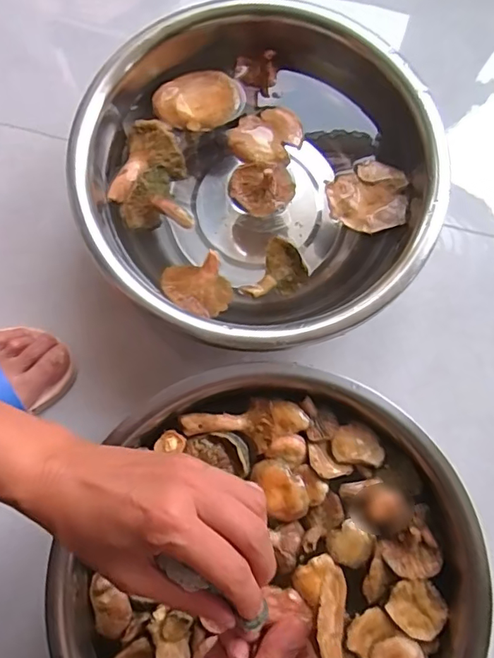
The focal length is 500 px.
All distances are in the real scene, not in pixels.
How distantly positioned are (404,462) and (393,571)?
0.290 ft

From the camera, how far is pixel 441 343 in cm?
54.2

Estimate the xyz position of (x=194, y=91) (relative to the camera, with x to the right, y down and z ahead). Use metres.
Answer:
(-0.053, -0.238, 0.506)

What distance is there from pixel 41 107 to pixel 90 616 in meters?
0.535

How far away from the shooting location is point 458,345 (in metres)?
0.539

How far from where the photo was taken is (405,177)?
1.574 ft

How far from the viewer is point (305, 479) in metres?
0.436

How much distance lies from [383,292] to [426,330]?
153mm

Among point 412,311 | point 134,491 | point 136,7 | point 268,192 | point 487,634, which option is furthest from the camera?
point 136,7

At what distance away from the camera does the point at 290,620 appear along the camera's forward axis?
0.299 m

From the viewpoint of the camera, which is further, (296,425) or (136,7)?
(136,7)

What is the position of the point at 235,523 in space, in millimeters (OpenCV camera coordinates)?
(-6, 105, 274)

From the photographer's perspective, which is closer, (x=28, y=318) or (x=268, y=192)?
(x=268, y=192)

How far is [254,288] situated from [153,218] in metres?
0.125

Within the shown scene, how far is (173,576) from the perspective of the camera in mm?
282

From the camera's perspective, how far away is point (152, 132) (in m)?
0.485

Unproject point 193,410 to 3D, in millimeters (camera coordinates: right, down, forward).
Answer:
(-47, 71, 441)

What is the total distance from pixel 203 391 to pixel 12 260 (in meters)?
0.286

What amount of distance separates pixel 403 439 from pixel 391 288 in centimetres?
12.7

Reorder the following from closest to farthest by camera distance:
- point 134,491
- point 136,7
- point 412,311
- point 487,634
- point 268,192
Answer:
point 134,491 → point 487,634 → point 268,192 → point 412,311 → point 136,7

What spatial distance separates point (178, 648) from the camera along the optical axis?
406 millimetres

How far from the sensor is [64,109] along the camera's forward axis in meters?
0.585

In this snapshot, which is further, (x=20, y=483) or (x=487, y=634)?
(x=487, y=634)
